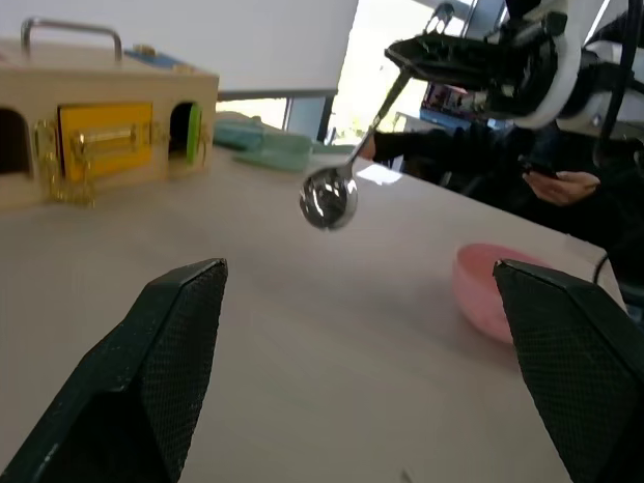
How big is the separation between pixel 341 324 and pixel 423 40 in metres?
0.224

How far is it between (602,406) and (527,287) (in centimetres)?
2.9

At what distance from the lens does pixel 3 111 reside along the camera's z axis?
0.338 metres

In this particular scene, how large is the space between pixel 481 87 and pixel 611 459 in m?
0.251

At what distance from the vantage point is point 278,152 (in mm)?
709

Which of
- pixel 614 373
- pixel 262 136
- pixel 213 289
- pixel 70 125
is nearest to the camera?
pixel 614 373

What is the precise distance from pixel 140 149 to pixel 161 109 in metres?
0.051

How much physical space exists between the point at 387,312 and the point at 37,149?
355 millimetres

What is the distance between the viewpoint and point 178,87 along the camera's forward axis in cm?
45.8

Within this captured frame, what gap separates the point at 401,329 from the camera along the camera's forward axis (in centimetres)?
36.4

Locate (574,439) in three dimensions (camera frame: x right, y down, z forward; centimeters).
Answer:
(4.4, 3.5, 7.1)

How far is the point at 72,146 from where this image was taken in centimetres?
38.9

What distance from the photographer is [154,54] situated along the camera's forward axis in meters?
0.523

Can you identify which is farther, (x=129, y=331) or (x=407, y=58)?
(x=407, y=58)

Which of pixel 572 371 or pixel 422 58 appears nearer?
pixel 572 371

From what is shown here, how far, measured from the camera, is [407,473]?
0.234 meters

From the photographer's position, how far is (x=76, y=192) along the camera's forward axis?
0.404 metres

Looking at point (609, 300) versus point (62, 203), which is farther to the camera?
point (62, 203)

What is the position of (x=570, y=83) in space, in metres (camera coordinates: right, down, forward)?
(0.158, -0.101, 0.258)

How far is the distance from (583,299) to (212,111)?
50.7 cm

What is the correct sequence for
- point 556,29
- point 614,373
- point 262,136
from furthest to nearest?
point 262,136
point 556,29
point 614,373

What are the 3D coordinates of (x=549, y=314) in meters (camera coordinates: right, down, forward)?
(0.044, 0.014, 0.078)

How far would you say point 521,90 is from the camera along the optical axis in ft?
0.874
